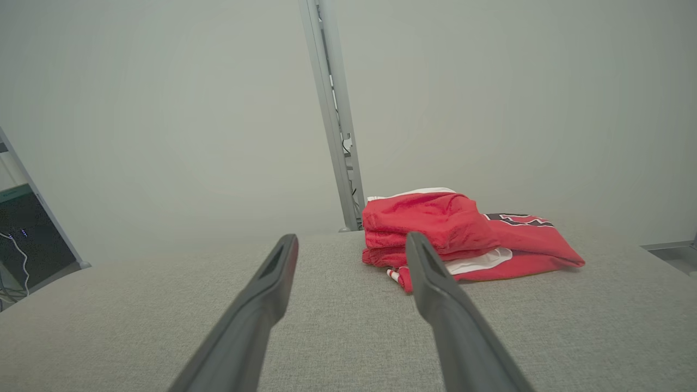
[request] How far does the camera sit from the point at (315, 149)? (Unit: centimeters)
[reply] 70.8cm
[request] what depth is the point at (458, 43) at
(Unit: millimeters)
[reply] 587mm
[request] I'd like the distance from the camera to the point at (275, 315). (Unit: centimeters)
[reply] 8.1cm
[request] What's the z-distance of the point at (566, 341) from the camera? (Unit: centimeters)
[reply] 21.5cm
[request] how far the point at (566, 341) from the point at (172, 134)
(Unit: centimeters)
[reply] 88.1cm
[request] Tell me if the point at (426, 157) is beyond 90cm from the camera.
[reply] No
